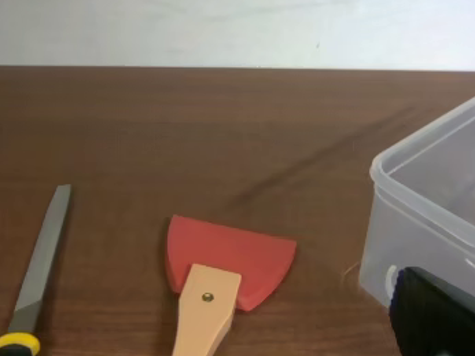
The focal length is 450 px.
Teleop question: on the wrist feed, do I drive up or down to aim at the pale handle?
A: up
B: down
B: down
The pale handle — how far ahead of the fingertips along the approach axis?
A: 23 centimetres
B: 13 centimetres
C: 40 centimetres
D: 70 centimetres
B: 13 centimetres
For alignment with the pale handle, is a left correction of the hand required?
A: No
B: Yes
A: No
